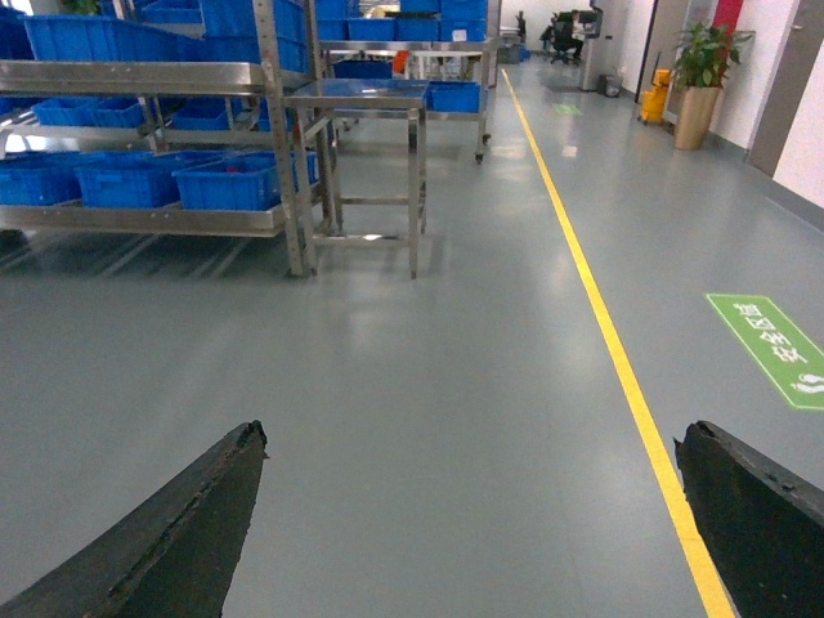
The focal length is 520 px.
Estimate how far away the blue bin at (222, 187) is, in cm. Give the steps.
True size ≈ 38.3 cm
Edge pixels: (180, 195), (275, 179)
Size in the image = √((275 − 180)² + (195 − 179)²) = 96 px
Distance from the camera = focal length × true size / size in the image = 520 × 38.3 / 96 = 207.5 cm
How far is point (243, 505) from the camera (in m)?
0.09
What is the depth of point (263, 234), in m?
2.12
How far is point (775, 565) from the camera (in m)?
0.08
